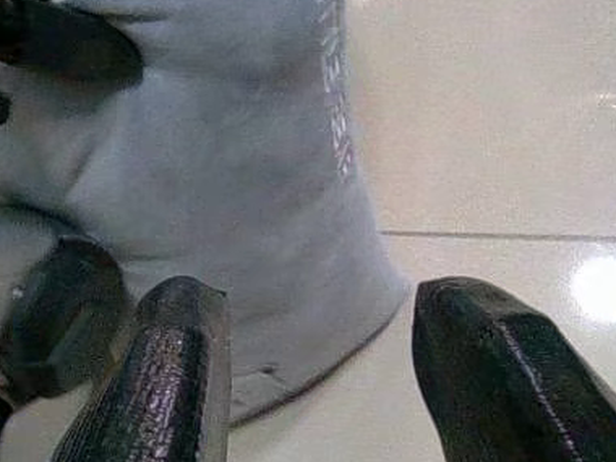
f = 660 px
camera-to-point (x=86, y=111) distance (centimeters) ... 30.8
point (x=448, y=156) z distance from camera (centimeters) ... 67.6
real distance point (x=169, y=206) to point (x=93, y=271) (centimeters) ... 5.6
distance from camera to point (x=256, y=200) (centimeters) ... 38.4
